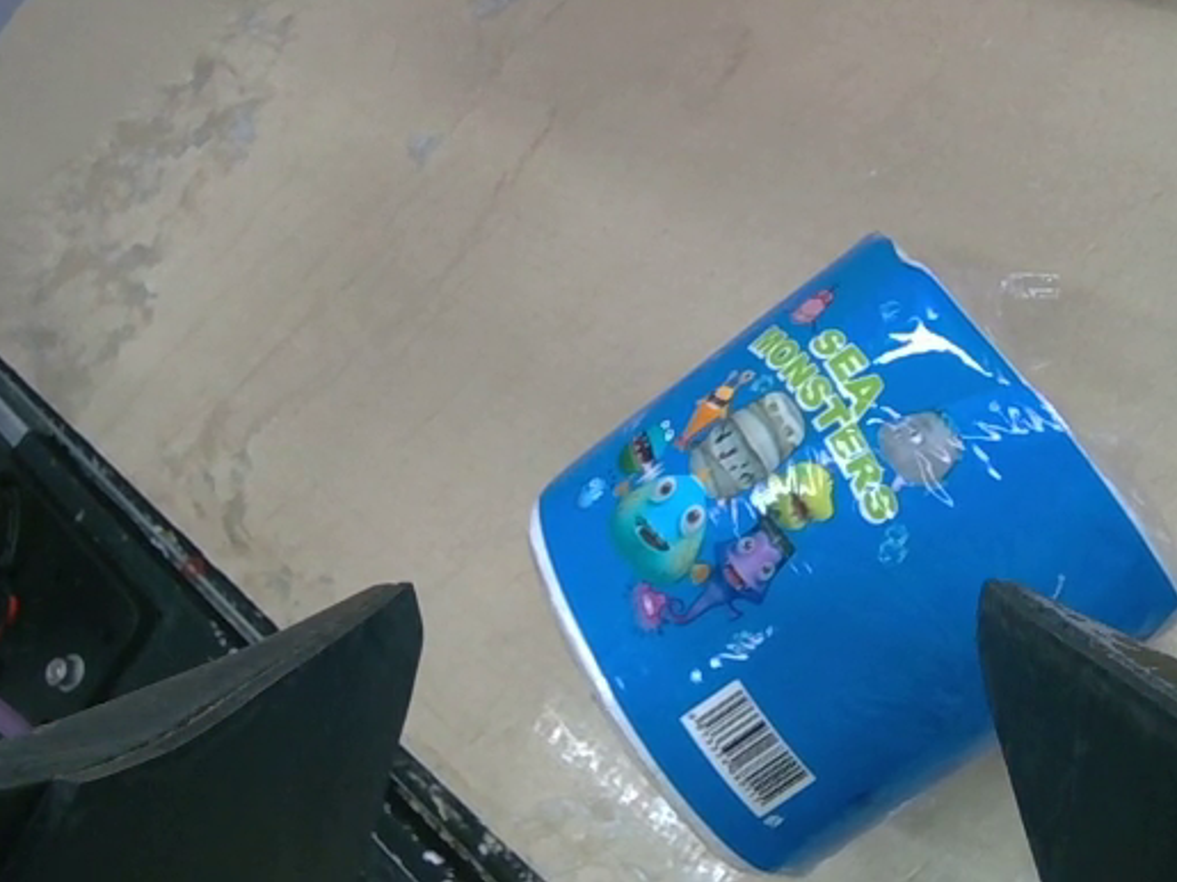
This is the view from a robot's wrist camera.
(1) Wider than 7 in? I mean the blue printed roll. Write 1 for yes and 0 for no.
Solution: 0
(2) Depth estimate for the blue printed roll, please. Round it.
Solution: 7 in
